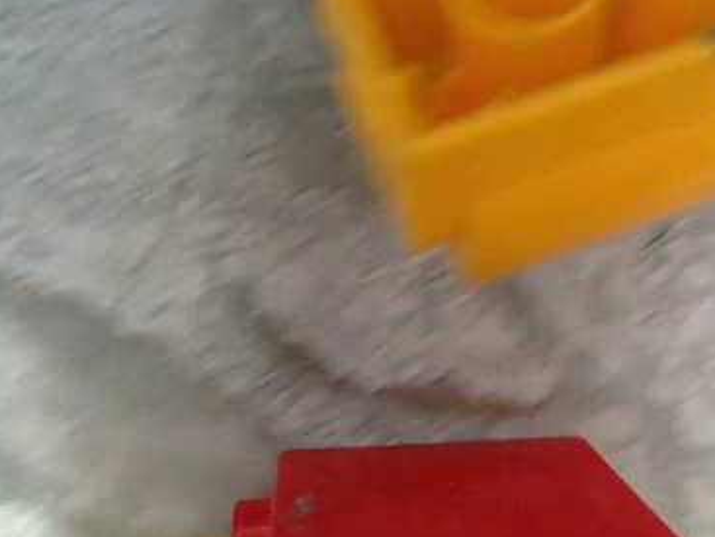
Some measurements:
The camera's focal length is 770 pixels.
front-most of the marbled table at 28,217, the orange brick at 643,22	The orange brick
pixel 546,395 depth value	3.7 inches
range to pixel 458,20	2.5 inches
